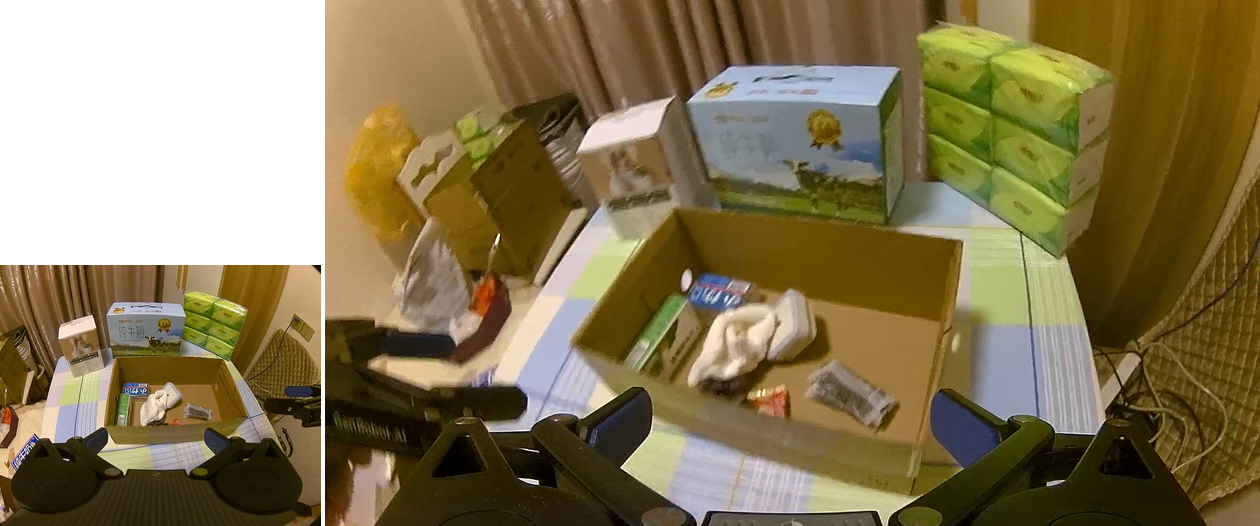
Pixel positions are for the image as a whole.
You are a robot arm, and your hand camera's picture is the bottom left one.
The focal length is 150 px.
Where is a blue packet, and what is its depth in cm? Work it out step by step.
Position in the image: (136, 389)
Edge pixels: (122, 389), (148, 389)
Span in pixels = 148 − 122 = 26 px
Real span ≈ 8.1 cm
Distance from the camera = focal length × real span ÷ span in pixels = 150 × 8.1 ÷ 26 = 46.7 cm
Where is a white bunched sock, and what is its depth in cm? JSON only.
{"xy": [153, 408], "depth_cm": 39.2}
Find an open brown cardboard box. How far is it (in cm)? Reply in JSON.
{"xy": [161, 433], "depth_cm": 32.6}
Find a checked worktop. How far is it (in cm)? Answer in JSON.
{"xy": [68, 405], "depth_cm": 44.4}
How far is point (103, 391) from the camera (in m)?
0.490
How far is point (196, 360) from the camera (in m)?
0.434
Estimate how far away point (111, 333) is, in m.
0.492
